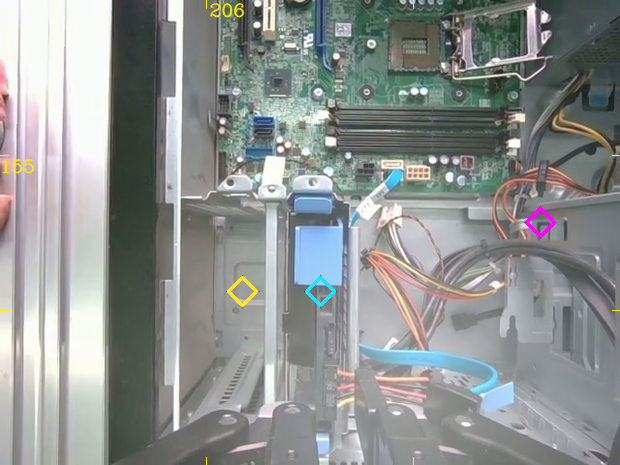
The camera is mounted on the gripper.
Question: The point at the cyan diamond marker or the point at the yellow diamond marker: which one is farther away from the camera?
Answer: point at the yellow diamond marker

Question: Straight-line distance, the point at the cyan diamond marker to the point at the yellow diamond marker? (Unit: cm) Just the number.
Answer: 16.4

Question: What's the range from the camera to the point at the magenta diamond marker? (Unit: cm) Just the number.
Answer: 27.5

